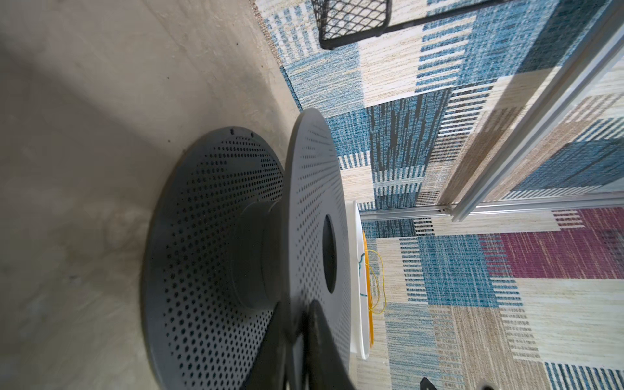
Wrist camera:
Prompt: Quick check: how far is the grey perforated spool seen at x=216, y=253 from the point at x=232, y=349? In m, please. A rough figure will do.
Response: About 0.06 meters, straight-line.

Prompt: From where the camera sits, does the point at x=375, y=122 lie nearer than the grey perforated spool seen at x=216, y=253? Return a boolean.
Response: False

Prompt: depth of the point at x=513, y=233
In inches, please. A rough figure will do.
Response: The depth is 29 inches.

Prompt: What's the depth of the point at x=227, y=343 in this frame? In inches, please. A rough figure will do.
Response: 6 inches.

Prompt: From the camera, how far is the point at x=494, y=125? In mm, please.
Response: Approximately 439 millimeters.

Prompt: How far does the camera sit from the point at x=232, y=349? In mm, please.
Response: 145 millimeters, roughly.

